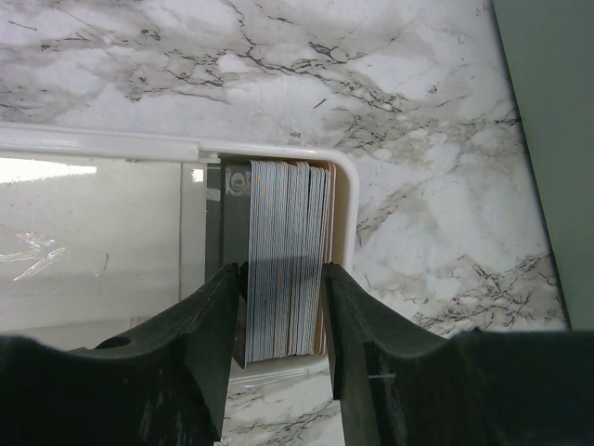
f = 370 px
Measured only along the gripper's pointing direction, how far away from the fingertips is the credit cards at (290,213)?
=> It's 2.0 cm.
